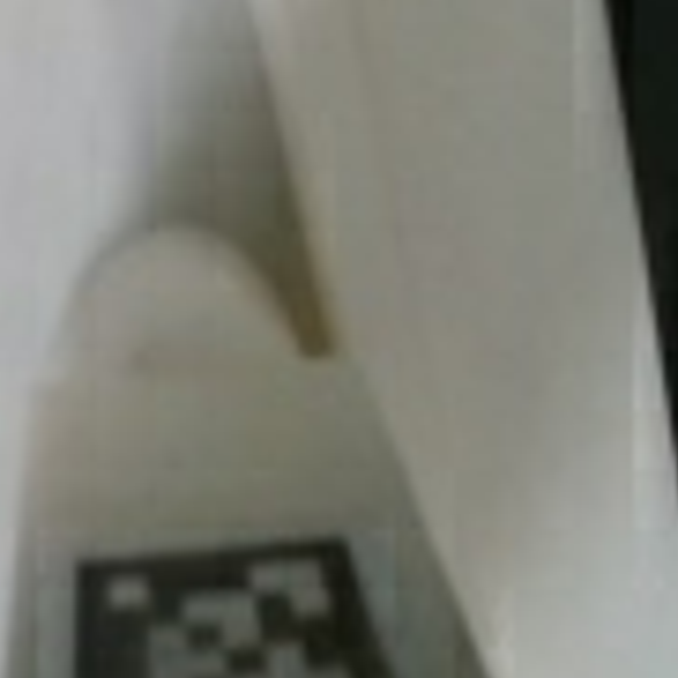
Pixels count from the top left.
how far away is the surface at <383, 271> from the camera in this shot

The camera is 11.0 cm from the surface at <383, 271>.

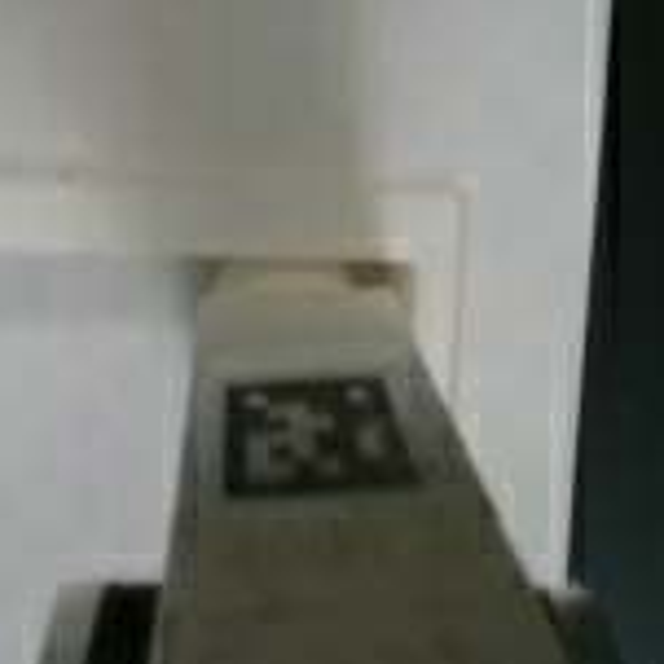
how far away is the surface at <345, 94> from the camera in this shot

The camera is 10.4 cm from the surface at <345, 94>.

